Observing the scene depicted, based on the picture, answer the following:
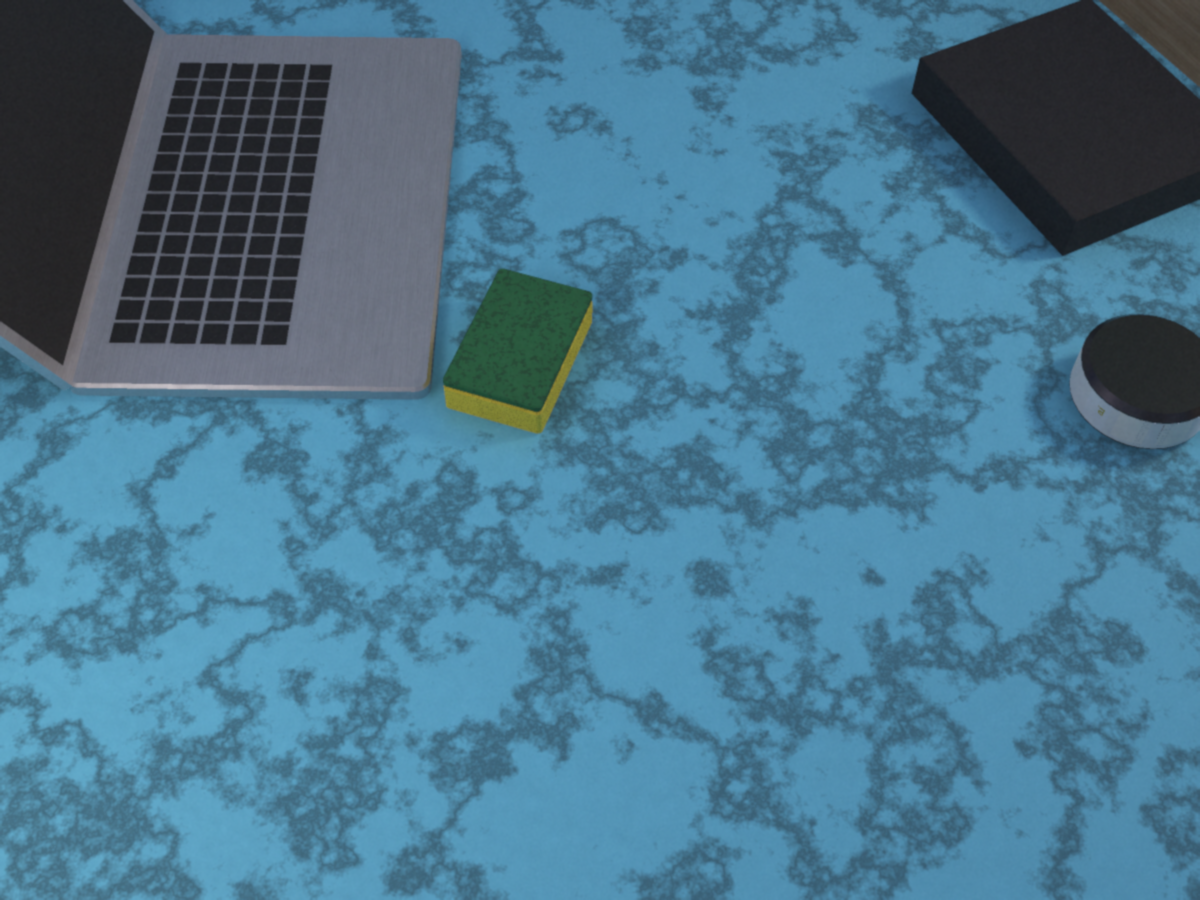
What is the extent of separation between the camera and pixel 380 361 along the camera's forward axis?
931 millimetres

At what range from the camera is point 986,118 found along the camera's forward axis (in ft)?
3.38

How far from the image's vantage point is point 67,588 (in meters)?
0.85

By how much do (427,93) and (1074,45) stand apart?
0.47m

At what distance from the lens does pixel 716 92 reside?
3.594ft

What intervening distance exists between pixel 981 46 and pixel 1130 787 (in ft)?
1.81

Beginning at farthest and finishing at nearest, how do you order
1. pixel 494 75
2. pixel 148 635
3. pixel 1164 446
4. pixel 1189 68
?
pixel 1189 68, pixel 494 75, pixel 1164 446, pixel 148 635

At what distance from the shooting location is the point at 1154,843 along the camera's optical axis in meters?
0.77

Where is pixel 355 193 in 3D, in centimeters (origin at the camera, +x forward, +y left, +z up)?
(101.5, 16.6, 17.4)

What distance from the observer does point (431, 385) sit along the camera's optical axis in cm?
93.3

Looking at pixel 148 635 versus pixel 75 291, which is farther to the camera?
pixel 75 291

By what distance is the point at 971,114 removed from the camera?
1.04m

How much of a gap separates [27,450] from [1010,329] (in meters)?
0.62

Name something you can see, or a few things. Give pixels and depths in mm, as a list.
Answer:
- can (1139, 381): 900 mm

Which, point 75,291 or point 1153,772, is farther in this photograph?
point 75,291

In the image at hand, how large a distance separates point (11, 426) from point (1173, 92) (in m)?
0.81

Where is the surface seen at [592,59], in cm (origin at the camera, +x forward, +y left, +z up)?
(111.5, 0.6, 29.2)

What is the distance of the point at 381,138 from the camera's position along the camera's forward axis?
1046 millimetres
